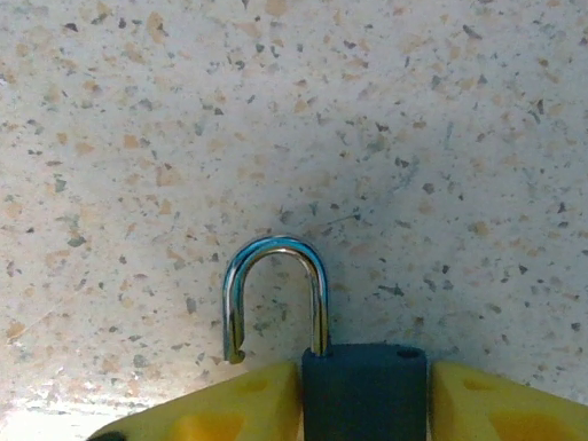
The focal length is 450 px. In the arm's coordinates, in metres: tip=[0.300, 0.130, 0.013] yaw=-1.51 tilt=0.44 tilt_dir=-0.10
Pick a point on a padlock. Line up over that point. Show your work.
Padlock: pixel (363, 391)
Spot straight below the gripper: (363, 385)
Gap right in the image ≈ 0.000 m
Gap up in the image ≈ 0.003 m
Image right, in the arm's axes = (cos(yaw), sin(yaw)) = (cos(-1.51), sin(-1.51)) = (0.061, -0.998)
Image up, in the arm's axes = (-sin(yaw), cos(yaw)) = (0.998, 0.061)
Move = gap right × image right + gap up × image up = 0.000 × (0.061, -0.998) + 0.003 × (0.998, 0.061) = (0.003, 0.000) m
New position = tip + move = (0.300, 0.130) + (0.003, 0.000) = (0.303, 0.130) m
Length of the move = √(0.003² + 0.000²) = 0.003 m
Lined up before moving (within 0.02 m)? 0.003 < 0.02, so yes
